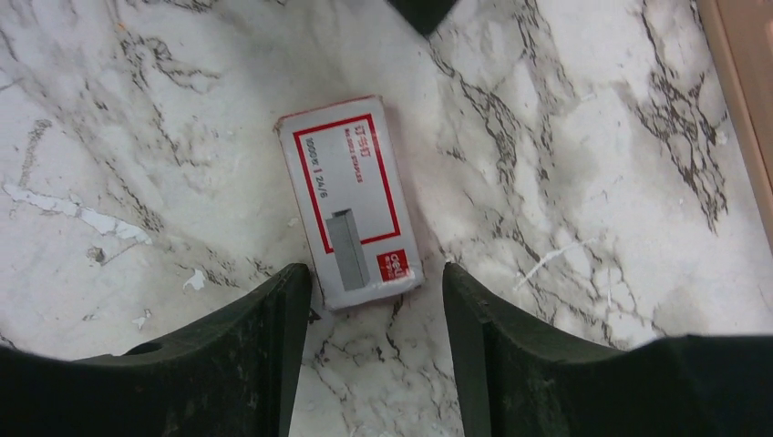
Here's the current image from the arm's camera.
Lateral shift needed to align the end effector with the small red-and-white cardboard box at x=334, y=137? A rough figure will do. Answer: Something like 14 millimetres to the left.
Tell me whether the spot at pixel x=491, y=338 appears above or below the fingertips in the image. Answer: In the image, the spot at pixel x=491, y=338 is below the fingertips.
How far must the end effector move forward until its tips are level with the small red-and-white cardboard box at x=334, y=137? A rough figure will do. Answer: About 28 millimetres, forward only.
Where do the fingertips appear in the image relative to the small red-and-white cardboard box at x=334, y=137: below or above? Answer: The fingertips appear below the small red-and-white cardboard box at x=334, y=137 in the image.
